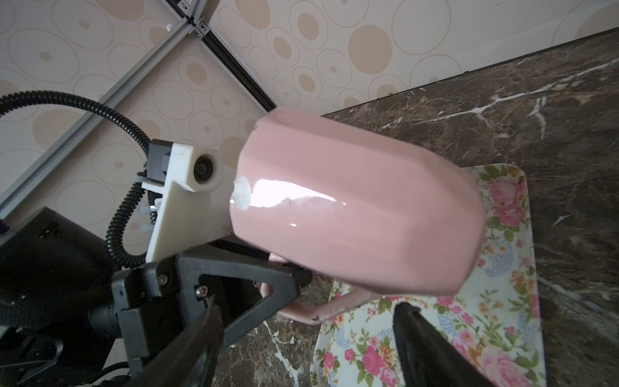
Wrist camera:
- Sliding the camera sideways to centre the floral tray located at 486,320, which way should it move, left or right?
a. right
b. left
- a
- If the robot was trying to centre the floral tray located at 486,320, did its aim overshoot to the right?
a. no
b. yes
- a
